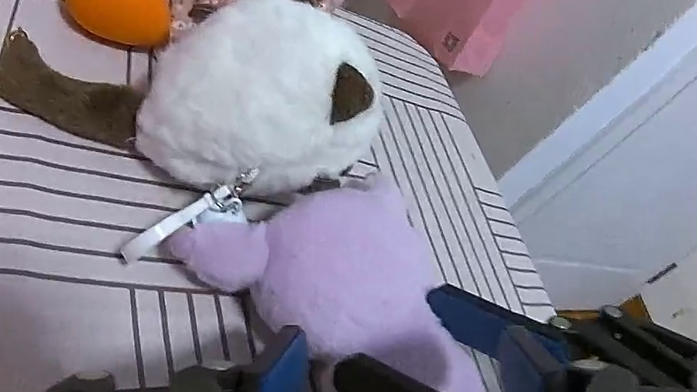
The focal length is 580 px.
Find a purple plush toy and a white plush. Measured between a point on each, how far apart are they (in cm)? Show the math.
Purple plush toy: at (339, 266), depth ≈ 18.3 cm
White plush: at (240, 94), depth ≈ 17.0 cm
Gap in the image plane ≈ 6.1 cm
Depth gap = 18.3 − 17.0 = 1.3 cm
Distance = √(gap in the image plane² + depth gap²) = √(6.1² + 1.3²) = 6.2 cm
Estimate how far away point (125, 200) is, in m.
0.184
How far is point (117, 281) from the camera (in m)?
0.165
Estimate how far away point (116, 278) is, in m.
0.166
